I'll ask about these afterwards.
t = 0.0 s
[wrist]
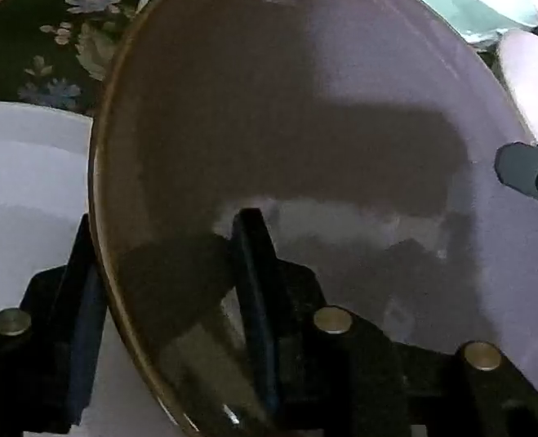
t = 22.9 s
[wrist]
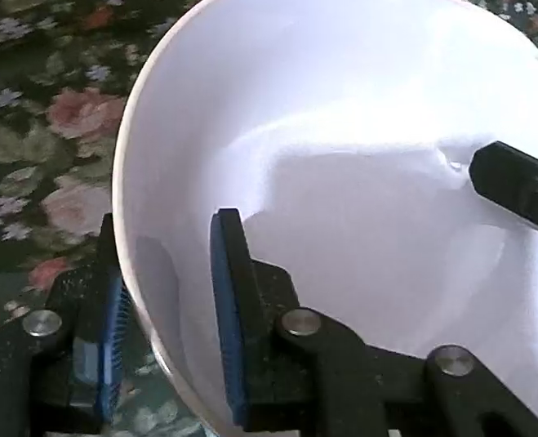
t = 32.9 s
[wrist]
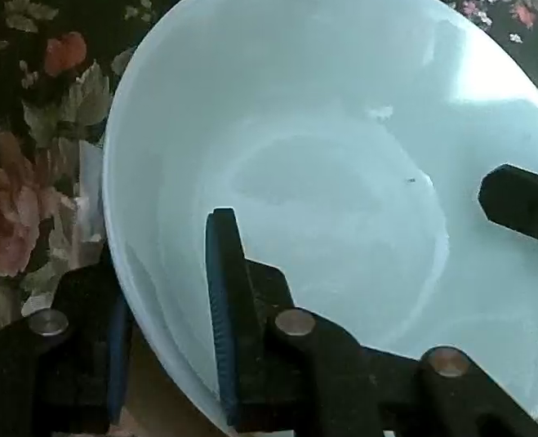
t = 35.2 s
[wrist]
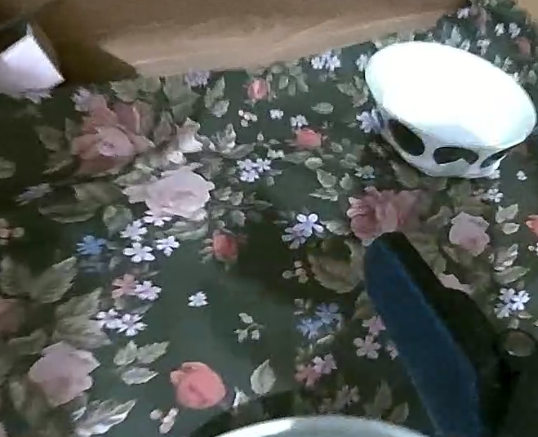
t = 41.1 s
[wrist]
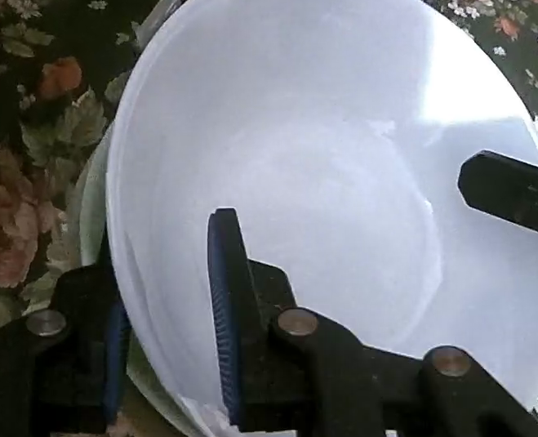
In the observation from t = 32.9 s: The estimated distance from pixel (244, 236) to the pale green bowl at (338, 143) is 4.6 cm.
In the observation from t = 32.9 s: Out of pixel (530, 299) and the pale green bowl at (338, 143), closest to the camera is pixel (530, 299).
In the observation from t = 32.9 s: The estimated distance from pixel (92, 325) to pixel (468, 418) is 6.4 cm.
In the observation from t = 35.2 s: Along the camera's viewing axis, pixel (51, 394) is 22.5 cm out.
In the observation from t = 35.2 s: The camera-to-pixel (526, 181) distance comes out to 36.5 cm.
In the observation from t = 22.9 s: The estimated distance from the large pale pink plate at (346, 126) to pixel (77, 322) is 11.6 cm.
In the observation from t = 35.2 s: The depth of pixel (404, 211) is 33.6 cm.
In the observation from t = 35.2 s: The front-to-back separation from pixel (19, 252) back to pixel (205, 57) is 10.2 cm.
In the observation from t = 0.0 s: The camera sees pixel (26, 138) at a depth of 16.3 cm.
